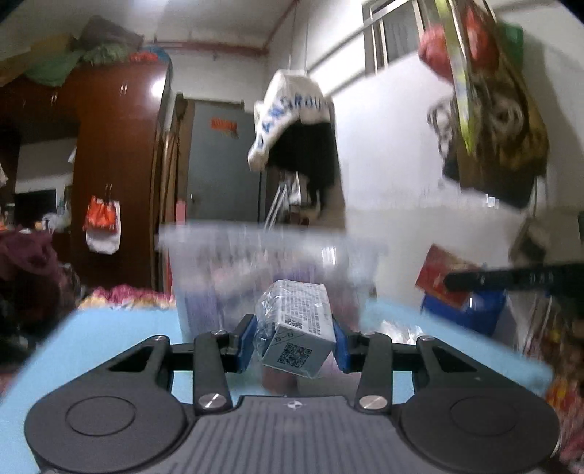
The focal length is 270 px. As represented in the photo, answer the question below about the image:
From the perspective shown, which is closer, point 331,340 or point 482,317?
point 331,340

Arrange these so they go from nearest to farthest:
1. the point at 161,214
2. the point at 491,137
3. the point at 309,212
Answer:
the point at 491,137 < the point at 309,212 < the point at 161,214

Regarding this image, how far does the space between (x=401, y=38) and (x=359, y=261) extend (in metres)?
1.30

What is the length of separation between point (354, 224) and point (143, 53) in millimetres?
2540

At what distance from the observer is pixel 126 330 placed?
0.980 ft

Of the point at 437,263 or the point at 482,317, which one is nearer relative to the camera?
the point at 437,263

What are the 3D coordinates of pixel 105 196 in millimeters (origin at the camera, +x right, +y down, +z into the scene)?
(-1607, -534, 1899)

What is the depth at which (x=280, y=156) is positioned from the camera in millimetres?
1288

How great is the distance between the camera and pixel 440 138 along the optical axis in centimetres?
58.5

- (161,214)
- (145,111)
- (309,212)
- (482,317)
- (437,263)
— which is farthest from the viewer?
(161,214)

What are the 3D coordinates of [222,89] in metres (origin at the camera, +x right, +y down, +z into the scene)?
(-0.791, -1.929, 2.602)

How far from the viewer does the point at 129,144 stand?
1.91 m

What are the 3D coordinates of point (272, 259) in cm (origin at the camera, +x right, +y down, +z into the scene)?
(-2.1, 0.1, 29.7)

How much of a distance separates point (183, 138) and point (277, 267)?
2770mm

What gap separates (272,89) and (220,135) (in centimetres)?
148.3

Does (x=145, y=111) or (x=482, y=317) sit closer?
(x=482, y=317)

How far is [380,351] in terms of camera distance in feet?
0.31

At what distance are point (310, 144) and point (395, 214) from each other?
0.62m

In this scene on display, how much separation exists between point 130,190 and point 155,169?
0.954 feet

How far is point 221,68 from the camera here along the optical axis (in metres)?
2.54

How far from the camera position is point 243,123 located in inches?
101.96

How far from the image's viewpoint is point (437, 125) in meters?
0.58

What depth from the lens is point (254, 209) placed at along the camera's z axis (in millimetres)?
2837
